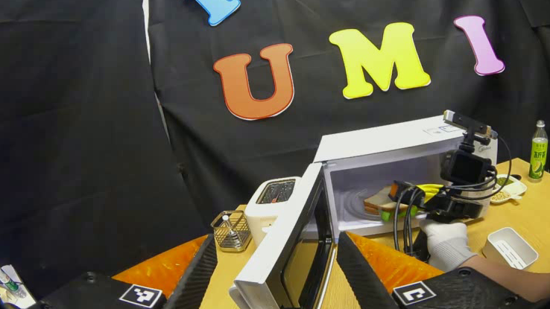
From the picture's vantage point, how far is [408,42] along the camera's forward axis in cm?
68.6

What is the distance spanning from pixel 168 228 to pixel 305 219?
713 mm

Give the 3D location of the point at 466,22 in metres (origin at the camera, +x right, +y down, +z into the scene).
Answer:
(0.761, -0.568, 0.562)

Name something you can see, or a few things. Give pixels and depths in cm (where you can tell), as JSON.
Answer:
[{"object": "microwave", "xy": [396, 144], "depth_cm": 44.5}, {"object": "sandwich", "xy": [384, 203], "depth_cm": 51.5}, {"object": "small wire basket", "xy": [230, 229]}, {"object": "toaster", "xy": [270, 196], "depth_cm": 54.2}, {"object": "white tray", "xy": [509, 248]}, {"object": "green bottle", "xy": [537, 144]}]

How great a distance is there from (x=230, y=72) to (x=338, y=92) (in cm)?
40.1

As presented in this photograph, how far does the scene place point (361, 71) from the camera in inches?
29.70

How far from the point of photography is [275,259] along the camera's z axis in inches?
7.95

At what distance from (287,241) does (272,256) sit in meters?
0.03

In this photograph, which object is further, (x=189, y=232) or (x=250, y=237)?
(x=189, y=232)

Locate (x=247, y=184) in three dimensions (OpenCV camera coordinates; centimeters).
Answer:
(-10.6, 13.0, 89.8)

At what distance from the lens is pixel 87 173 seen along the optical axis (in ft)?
1.92

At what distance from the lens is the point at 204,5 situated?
0.76 metres

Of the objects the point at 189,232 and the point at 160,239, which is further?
the point at 189,232

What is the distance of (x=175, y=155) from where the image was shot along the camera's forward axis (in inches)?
34.49

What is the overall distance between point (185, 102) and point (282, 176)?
1.565 ft

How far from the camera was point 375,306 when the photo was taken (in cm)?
7.5

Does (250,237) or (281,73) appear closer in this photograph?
(250,237)

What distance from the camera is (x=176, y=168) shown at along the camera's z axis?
33.78 inches
